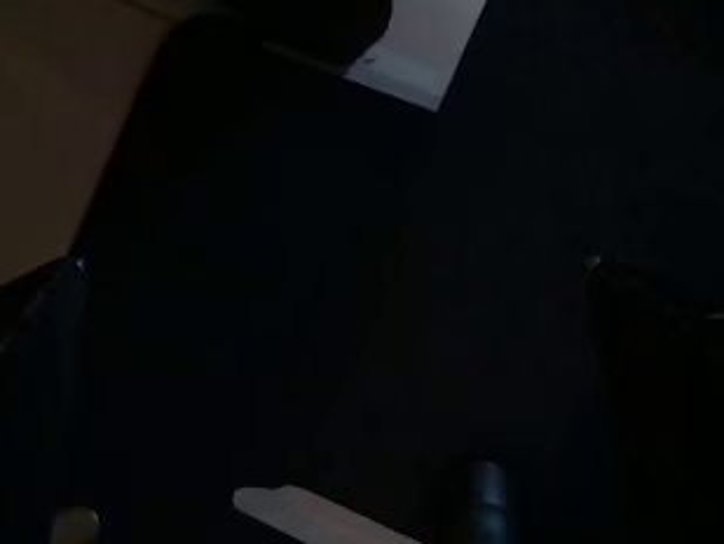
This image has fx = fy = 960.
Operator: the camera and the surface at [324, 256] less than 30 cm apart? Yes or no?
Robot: no
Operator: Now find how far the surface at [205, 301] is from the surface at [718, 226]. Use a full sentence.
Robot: The direct distance between the surface at [718, 226] and the surface at [205, 301] works out to 34.9 cm.
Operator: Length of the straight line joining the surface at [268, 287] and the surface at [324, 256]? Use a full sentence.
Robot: Between the surface at [268, 287] and the surface at [324, 256], the distance is 4.4 cm.
